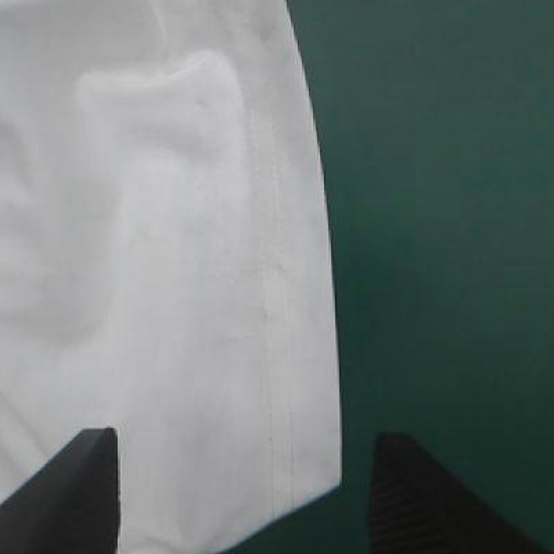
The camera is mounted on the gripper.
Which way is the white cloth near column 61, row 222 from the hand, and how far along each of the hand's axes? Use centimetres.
5.7 centimeters to the left, then 2.0 centimeters up, then 10.8 centimeters forward.
